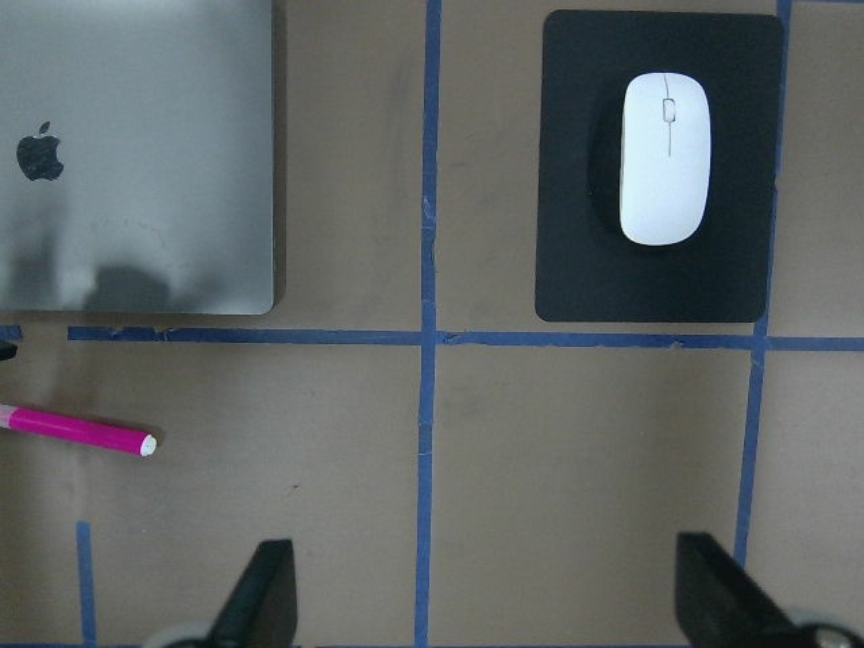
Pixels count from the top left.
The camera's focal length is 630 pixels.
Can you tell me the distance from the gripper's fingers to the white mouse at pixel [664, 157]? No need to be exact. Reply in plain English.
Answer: Distance from the fingertips to the white mouse at pixel [664, 157]: 32 centimeters.
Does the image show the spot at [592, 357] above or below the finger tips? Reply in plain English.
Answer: In the image, the spot at [592, 357] is above the finger tips.
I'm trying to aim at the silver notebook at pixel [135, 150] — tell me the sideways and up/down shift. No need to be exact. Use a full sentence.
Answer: The planar move that aligns the end effector with the silver notebook at pixel [135, 150] is 21 centimeters left and 14 centimeters up.
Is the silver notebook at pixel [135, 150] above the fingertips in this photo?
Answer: Yes.
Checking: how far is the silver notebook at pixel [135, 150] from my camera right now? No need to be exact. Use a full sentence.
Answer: The silver notebook at pixel [135, 150] lies at roughly 41 centimeters from the camera.
